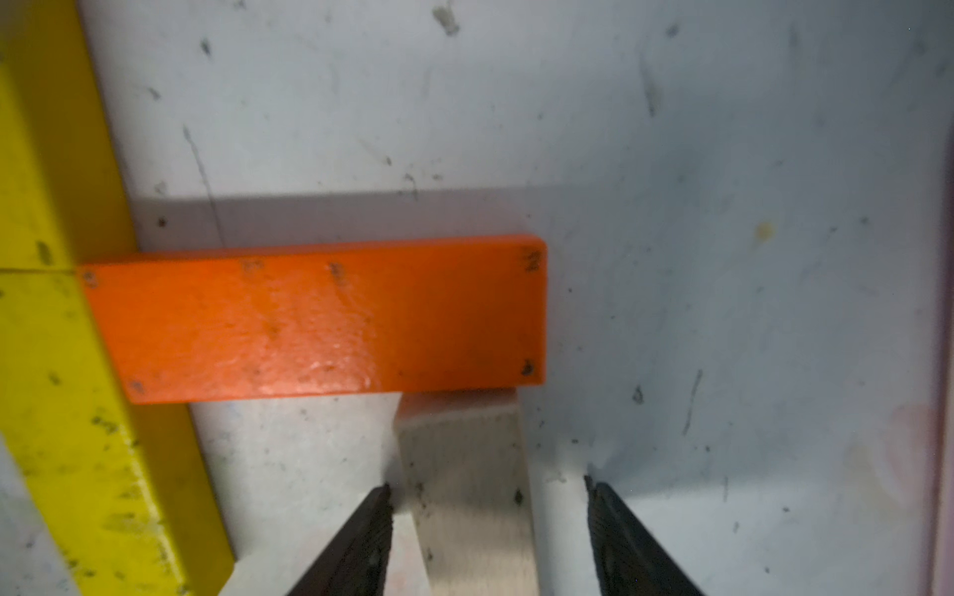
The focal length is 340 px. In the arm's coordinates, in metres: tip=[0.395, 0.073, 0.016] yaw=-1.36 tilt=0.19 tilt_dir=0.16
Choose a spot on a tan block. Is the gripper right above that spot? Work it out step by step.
Tan block: at (465, 465)
Spot straight below the gripper: (482, 499)
Gap right in the picture ≈ -0.004 m
Gap up in the picture ≈ 0.021 m
Picture right, in the arm's axes = (cos(yaw), sin(yaw)) = (cos(-1.36), sin(-1.36)) = (0.209, -0.978)
Picture up, in the arm's axes = (-sin(yaw), cos(yaw)) = (0.978, 0.209)
Move = gap right × picture right + gap up × picture up = -0.004 × (0.209, -0.978) + 0.021 × (0.978, 0.209) = (0.020, 0.008) m
New position = tip + move = (0.395, 0.073) + (0.020, 0.008) = (0.415, 0.081) m
Length of the move = √(0.020² + 0.008²) = 0.022 m
Lined up (within 0.02 m)? 0.022 ≥ 0.02, so no
